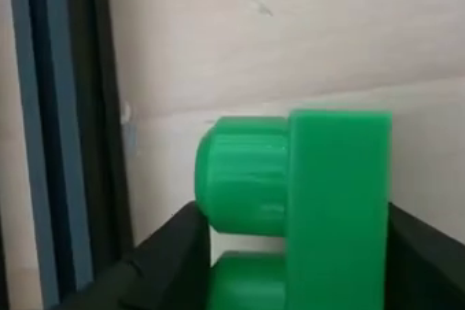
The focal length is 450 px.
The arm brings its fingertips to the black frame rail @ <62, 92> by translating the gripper 6 cm left, 3 cm up and 2 cm forward.
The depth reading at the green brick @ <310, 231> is 8 cm.
